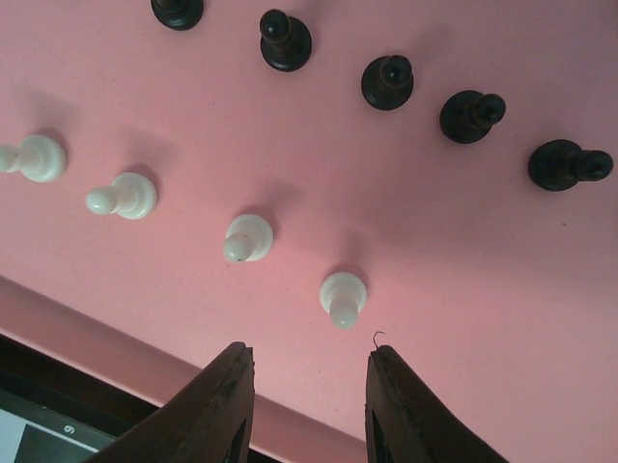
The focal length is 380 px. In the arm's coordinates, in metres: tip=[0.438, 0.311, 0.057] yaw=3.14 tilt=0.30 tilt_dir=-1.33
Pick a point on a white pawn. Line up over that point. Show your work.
White pawn: pixel (343, 294)
Spot straight below the gripper: (322, 310)
Gap right in the picture ≈ 0.007 m
Gap up in the picture ≈ 0.009 m
Picture right, in the arm's axes = (cos(yaw), sin(yaw)) = (cos(3.14), sin(3.14)) = (-1.000, 0.002)
Picture up, in the arm's axes = (-sin(yaw), cos(yaw)) = (-0.002, -1.000)
Move = gap right * picture right + gap up * picture up = 0.007 * (-1.000, 0.002) + 0.009 * (-0.002, -1.000) = (-0.007, -0.009) m
Target = tip + move = (0.438, 0.311) + (-0.007, -0.009) = (0.431, 0.302) m
Distance to move = sqrt((-0.007)^2 + (-0.009)^2) = 0.011 m
Lined up to begin with (within 0.02 m)? 0.011 < 0.02, so yes
